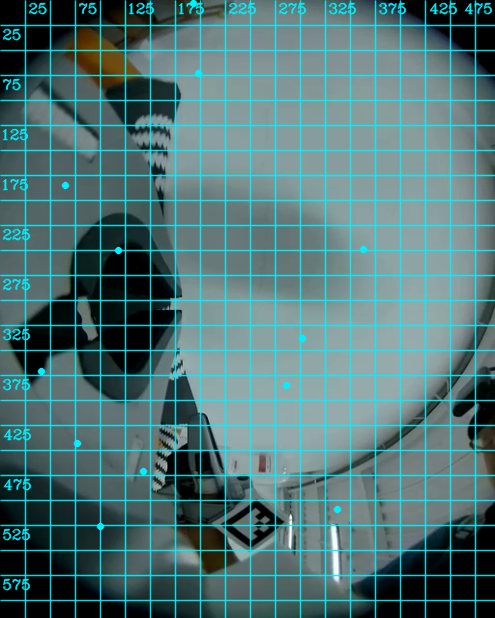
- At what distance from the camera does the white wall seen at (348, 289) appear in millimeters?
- about 390 mm
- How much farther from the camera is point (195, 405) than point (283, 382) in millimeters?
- about 125 mm
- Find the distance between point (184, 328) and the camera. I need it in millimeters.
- about 481 mm
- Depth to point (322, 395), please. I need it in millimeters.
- about 589 mm
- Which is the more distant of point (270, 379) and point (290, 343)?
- point (270, 379)
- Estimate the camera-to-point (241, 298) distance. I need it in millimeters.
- about 427 mm
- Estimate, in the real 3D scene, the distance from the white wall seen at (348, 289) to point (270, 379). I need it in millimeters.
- about 443 mm
